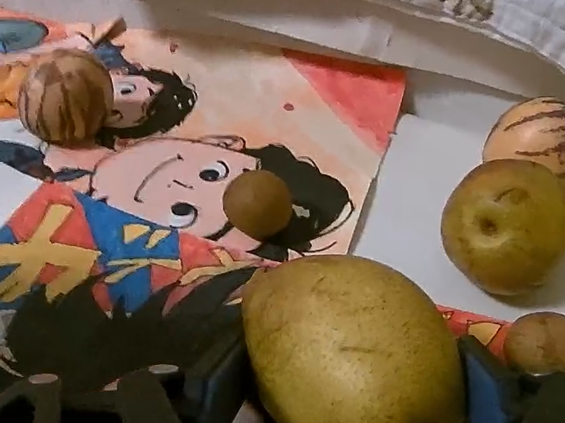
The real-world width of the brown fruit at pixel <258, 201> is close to 2.8 cm.
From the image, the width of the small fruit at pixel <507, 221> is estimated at 4.6 cm.
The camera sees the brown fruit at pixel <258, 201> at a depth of 21.4 cm.
